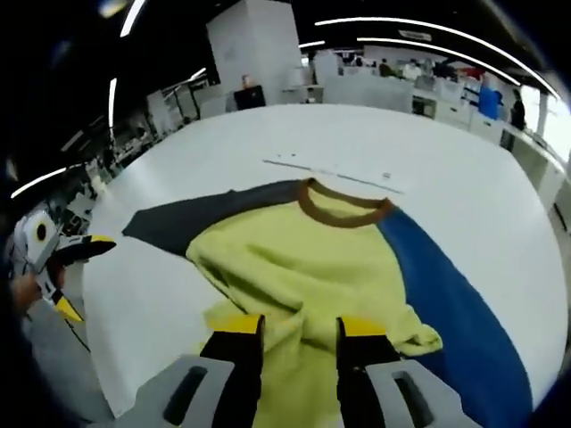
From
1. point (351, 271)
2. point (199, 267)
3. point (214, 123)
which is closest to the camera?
point (351, 271)

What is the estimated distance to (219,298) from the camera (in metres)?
0.184

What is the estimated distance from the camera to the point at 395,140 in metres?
0.374

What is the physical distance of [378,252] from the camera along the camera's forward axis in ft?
0.606

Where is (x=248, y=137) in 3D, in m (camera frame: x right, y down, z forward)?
(-0.145, -0.282, 0.525)

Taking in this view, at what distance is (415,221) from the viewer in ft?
0.682

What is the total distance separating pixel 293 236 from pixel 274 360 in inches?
5.36

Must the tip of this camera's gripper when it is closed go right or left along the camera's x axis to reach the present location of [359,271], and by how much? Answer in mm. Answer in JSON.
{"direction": "right", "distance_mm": 50}

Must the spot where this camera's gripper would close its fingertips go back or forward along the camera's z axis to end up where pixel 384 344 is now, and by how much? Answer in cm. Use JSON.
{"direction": "back", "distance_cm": 6.0}

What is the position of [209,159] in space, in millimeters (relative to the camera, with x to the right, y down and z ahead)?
(-248, -201, 480)

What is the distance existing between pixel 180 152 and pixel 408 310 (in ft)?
2.791

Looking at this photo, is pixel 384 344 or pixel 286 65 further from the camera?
pixel 286 65

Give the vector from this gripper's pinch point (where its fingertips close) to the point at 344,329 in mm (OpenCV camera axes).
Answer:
(14, -4, -42)

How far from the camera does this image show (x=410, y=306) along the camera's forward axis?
13.8cm

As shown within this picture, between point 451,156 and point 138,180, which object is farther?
point 138,180

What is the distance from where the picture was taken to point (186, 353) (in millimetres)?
144

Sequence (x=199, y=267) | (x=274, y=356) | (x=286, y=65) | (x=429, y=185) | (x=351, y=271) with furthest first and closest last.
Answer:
1. (x=286, y=65)
2. (x=429, y=185)
3. (x=199, y=267)
4. (x=351, y=271)
5. (x=274, y=356)

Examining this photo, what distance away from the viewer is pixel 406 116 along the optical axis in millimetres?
497

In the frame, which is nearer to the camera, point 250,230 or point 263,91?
point 250,230

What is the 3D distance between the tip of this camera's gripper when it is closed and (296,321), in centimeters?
2.2

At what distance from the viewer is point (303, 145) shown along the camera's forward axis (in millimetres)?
408

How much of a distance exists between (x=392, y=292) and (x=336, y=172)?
0.224 metres

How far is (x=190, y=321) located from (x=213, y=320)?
3.5 cm

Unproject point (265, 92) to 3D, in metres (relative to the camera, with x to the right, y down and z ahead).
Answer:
(-0.440, -2.003, 2.229)

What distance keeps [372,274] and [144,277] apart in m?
0.319

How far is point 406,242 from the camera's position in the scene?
0.622 ft

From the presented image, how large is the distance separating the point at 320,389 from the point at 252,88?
113.70 inches
